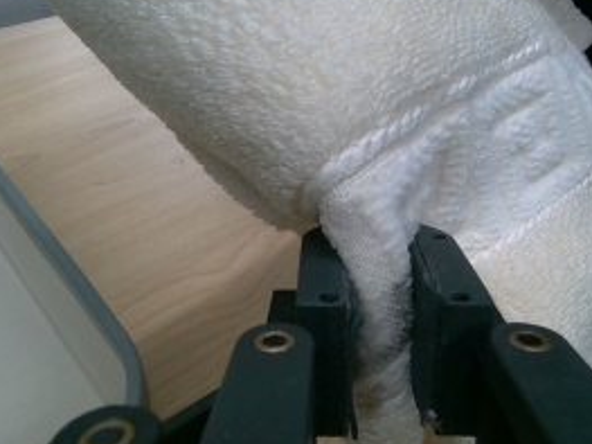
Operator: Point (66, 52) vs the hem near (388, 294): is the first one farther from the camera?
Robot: yes
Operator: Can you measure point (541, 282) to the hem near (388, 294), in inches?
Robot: 2.0 inches
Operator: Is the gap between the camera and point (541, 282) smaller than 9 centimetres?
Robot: no
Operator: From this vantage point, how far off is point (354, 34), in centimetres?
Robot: 9.7 centimetres
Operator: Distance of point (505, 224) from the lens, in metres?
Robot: 0.123 metres
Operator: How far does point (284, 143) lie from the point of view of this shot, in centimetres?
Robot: 9.3 centimetres
